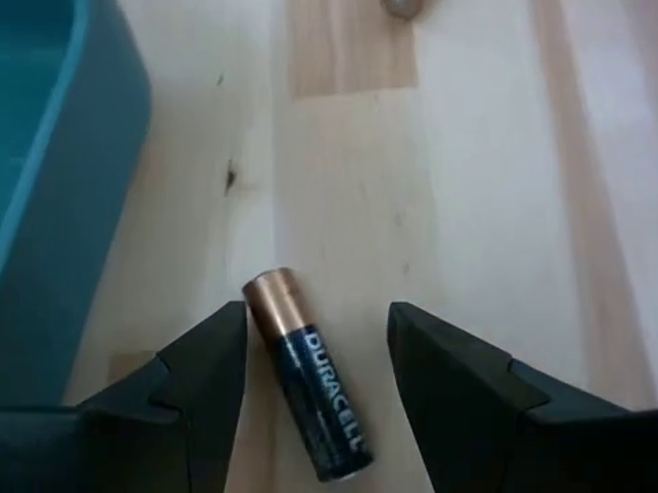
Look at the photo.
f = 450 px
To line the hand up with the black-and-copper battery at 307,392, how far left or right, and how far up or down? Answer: Left: 3 mm / down: 11 mm.
